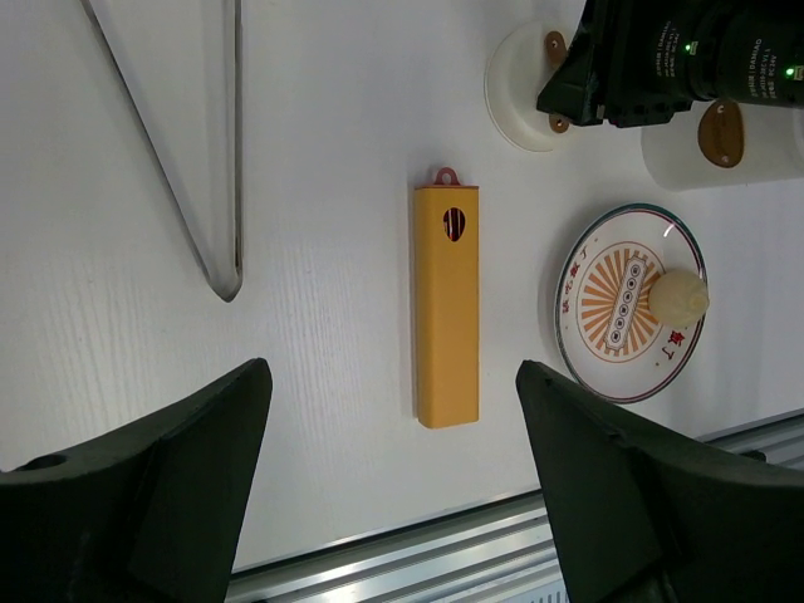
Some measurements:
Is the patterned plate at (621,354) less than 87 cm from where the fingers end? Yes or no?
Yes
